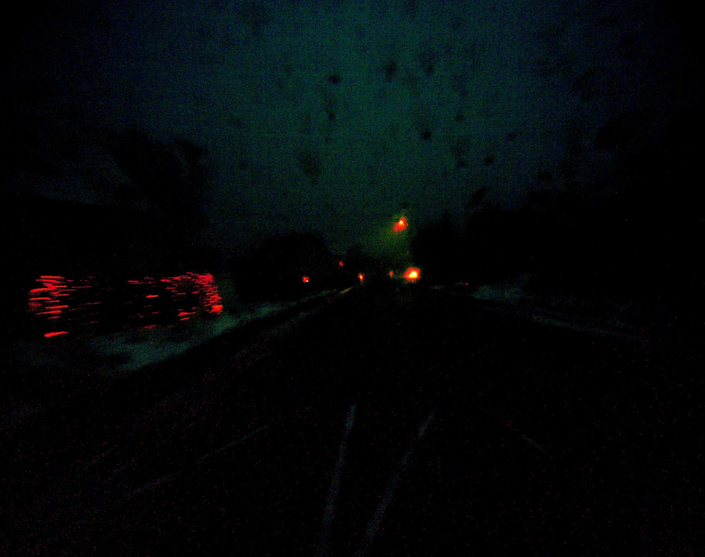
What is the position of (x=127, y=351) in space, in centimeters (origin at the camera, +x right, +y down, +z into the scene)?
(-498, 155, 546)

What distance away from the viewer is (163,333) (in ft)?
23.6

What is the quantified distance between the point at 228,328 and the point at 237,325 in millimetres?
519

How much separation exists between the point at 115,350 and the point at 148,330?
259 cm

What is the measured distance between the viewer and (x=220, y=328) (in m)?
8.13

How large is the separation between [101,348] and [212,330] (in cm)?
258

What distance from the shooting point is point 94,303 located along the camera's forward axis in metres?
6.40

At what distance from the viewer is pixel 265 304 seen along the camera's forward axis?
17.5 metres

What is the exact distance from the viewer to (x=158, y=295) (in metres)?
8.18

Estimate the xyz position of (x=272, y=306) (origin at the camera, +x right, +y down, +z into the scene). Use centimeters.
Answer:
(-539, 169, 1638)

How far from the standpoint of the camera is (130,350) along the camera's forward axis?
5498 mm

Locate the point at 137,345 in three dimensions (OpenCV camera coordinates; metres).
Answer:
(-4.97, 1.48, 5.69)

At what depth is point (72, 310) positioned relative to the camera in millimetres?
5885

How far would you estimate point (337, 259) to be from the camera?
62612mm

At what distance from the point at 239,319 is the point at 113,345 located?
155 inches

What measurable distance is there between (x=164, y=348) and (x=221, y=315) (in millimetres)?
4336

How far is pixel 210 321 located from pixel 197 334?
2.88 ft

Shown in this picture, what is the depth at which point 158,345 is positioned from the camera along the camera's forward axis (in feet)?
20.2
